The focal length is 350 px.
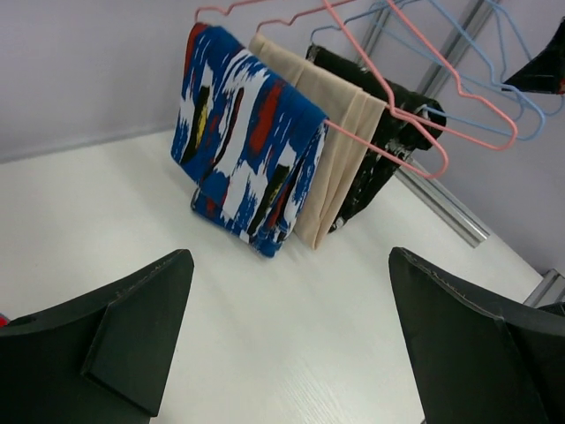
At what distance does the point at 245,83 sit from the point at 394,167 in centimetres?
29.1

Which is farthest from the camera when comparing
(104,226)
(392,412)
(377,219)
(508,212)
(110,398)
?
(508,212)

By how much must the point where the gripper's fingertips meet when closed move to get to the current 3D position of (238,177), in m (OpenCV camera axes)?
(-0.073, -0.072, 0.366)

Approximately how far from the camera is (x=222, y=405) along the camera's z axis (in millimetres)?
444

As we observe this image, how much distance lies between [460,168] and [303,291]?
57.6 centimetres

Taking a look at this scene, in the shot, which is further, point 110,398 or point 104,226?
point 104,226

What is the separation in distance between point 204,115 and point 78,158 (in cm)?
29.0

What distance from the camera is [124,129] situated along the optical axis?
2.280 feet

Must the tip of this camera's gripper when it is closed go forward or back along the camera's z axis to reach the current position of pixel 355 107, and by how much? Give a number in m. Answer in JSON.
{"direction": "forward", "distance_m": 0.304}

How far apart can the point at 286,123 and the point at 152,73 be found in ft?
1.238

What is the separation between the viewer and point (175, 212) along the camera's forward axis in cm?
61.3

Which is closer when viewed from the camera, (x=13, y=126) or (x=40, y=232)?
(x=40, y=232)

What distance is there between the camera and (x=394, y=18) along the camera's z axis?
892 mm

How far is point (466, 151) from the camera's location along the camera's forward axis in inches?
33.92

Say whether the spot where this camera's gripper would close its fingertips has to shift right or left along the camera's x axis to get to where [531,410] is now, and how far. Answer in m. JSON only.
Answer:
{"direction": "right", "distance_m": 0.045}

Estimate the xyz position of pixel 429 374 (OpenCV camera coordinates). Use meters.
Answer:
(0.045, 0.051, 0.107)

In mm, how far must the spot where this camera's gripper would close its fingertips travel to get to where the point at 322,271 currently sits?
484

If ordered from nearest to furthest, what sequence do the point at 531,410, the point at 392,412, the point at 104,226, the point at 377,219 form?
the point at 531,410
the point at 392,412
the point at 104,226
the point at 377,219

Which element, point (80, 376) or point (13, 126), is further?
point (13, 126)

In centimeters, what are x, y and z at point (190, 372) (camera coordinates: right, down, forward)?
(-12.9, 21.4, 45.8)

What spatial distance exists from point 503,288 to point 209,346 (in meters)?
0.615

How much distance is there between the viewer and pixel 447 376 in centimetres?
9.4

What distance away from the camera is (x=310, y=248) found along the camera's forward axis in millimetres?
646

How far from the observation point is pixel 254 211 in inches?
20.34

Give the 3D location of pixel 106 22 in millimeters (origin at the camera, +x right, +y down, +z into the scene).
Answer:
(-286, -301, 540)

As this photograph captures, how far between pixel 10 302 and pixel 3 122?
300 mm

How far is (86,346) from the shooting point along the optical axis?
75 mm
